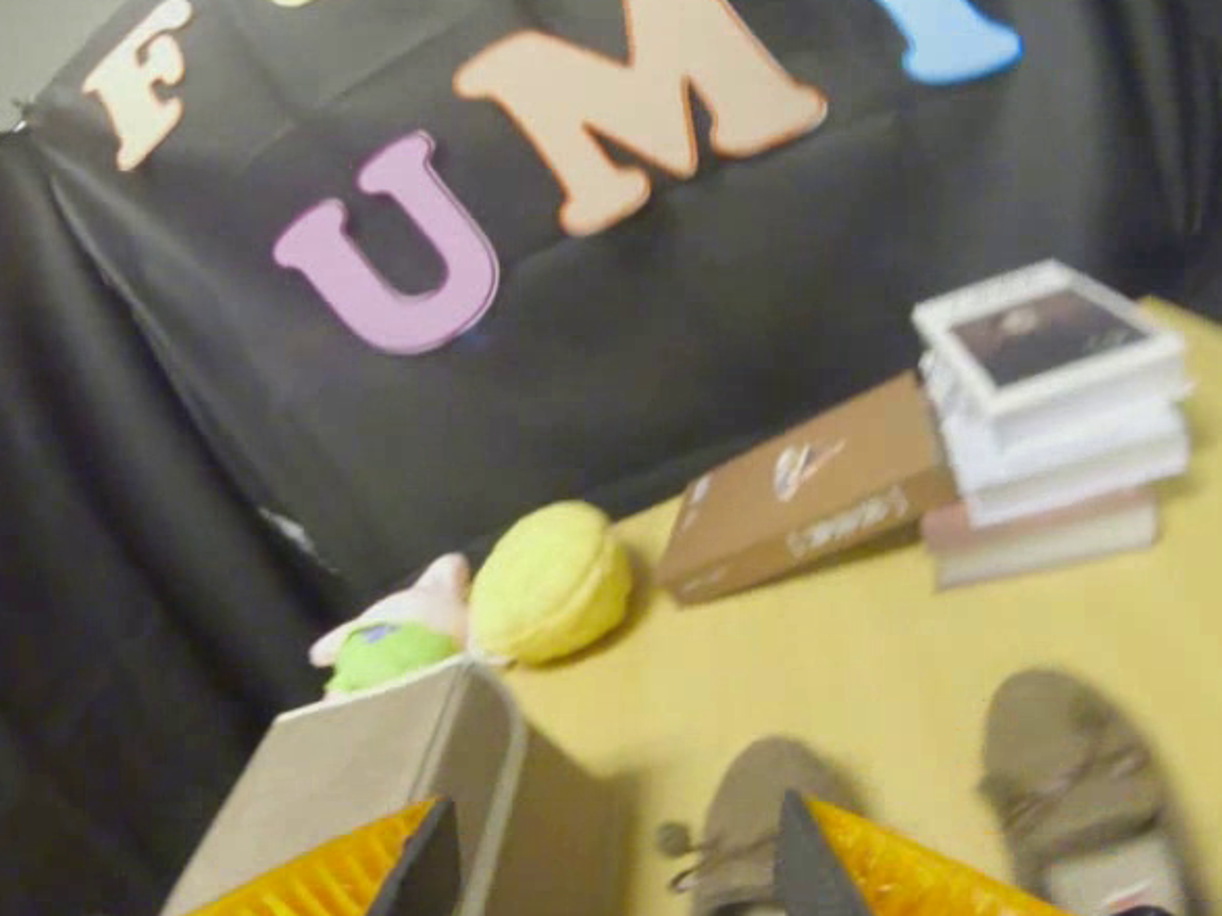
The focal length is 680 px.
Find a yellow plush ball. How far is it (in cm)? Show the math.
Location: (548, 588)
Opposite edges: (470, 624), (621, 548)
Span in the image = √((621 - 470)² + (624 - 548)²) = 169 px
Actual span ≈ 16.2 cm
Depth = focal length × actual span / span in the image = 680 × 16.2 / 169 = 65.2 cm
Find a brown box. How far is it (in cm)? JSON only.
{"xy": [844, 479], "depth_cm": 52.8}
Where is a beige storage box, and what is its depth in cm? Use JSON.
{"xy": [419, 740], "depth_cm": 33.0}
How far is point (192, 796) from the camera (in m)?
0.715
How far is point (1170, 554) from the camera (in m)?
0.353
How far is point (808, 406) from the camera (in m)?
0.858
